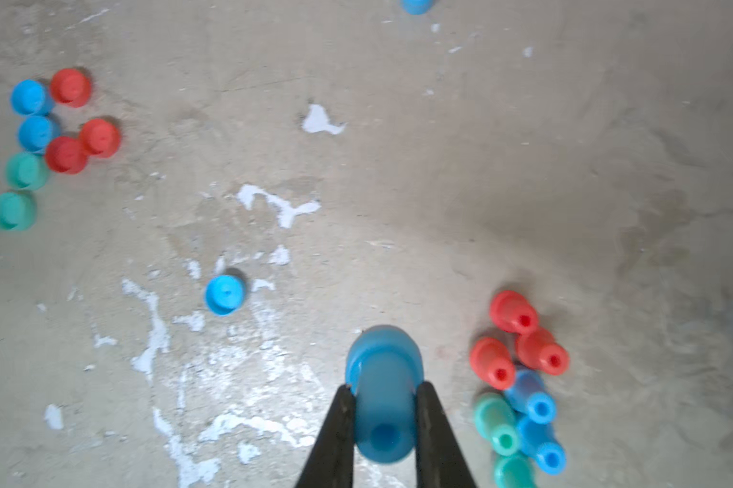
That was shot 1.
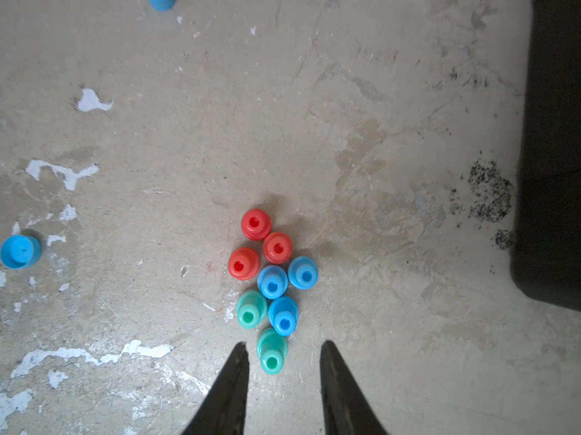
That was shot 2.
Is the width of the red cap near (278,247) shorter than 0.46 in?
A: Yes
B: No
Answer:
B
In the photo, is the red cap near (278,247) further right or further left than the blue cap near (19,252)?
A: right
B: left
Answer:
A
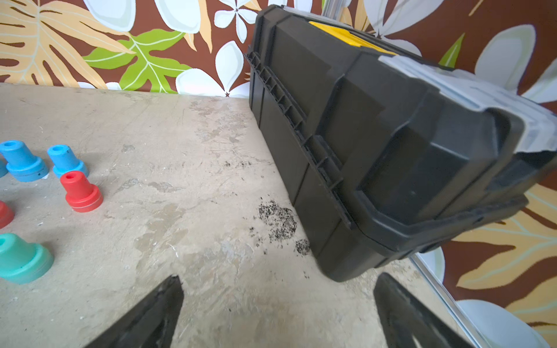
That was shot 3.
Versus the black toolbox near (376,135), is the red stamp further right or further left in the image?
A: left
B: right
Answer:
A
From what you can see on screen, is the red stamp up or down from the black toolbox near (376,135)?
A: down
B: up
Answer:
A
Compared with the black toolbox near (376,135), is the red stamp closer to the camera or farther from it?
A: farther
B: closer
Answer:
A
